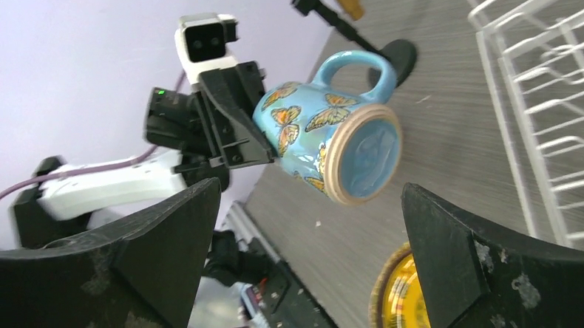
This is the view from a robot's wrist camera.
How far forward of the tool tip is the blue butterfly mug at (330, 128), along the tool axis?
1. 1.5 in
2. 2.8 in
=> 2
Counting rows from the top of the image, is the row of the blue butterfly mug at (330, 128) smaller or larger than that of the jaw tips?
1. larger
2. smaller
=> 2
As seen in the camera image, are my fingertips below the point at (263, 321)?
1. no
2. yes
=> 1
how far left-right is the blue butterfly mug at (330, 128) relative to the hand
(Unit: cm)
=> 1.3 cm right
